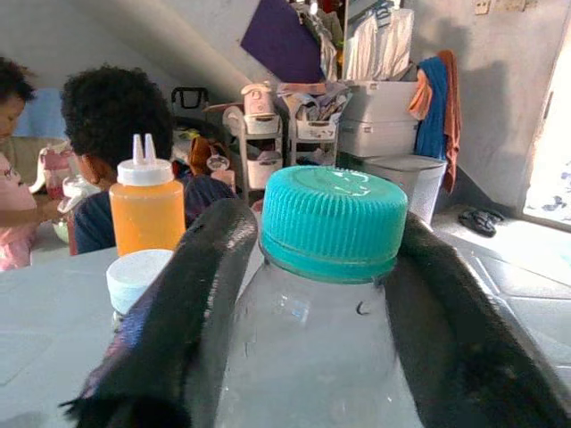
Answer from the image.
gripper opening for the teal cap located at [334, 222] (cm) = 2.9
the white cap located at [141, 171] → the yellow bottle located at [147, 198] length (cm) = 2.3
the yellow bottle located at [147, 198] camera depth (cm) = 27.0
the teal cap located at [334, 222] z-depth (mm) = 67
